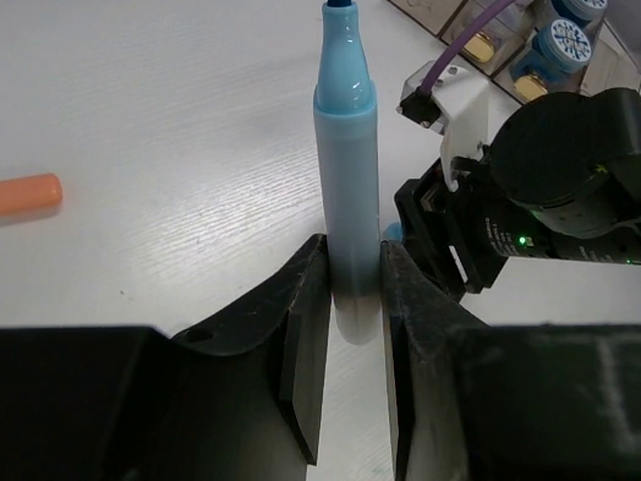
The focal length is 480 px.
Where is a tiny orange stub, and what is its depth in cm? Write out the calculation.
Pixel: (23, 195)
Opposite edges: (20, 177), (25, 211)
Size in the image = √((25 - 20)² + (211 - 177)²) = 34 px
Actual size ≈ 2.3 cm
Depth = focal length · actual size / size in the image = 480 · 2.3 / 34 = 32.5 cm
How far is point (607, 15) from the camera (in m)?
0.766
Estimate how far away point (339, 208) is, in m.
0.118
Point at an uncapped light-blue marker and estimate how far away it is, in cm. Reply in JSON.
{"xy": [349, 137], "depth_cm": 10.7}
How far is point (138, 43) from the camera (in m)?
0.402
